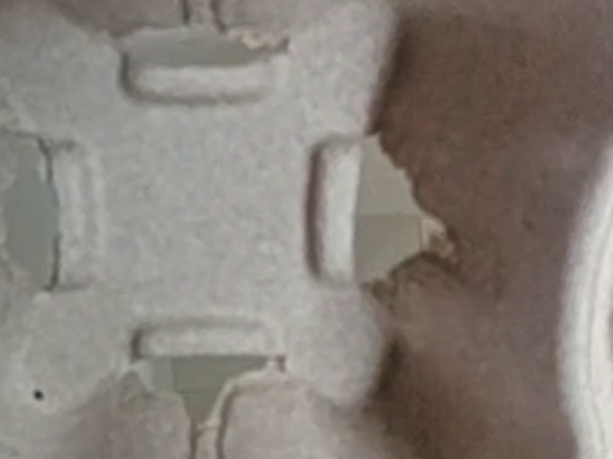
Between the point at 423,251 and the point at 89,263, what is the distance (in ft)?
0.14

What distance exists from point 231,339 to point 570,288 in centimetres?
4.8

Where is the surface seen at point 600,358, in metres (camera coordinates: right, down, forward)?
(0.029, 0.012, 0.072)

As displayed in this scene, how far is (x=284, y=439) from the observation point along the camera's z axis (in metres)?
0.10

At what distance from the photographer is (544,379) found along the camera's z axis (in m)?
0.08

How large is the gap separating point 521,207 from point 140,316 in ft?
0.17

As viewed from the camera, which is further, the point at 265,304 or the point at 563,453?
the point at 265,304

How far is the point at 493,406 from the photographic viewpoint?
0.09 metres

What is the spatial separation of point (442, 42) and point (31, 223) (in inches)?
2.20

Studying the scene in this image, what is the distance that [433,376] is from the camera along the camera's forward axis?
0.323ft

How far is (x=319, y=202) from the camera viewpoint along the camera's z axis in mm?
103

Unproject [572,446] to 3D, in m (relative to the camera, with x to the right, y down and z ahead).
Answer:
(0.028, 0.021, 0.075)

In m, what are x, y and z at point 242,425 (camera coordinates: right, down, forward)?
(-0.008, 0.025, 0.098)

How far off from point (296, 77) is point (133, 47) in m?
0.02

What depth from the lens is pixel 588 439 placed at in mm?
73

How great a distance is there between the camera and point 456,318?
0.09 m

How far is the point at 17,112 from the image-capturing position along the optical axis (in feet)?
0.30

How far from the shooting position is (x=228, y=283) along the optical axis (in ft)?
0.34

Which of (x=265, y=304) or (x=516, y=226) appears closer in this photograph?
(x=516, y=226)

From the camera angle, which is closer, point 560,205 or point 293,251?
point 560,205

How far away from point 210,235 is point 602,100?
0.178ft
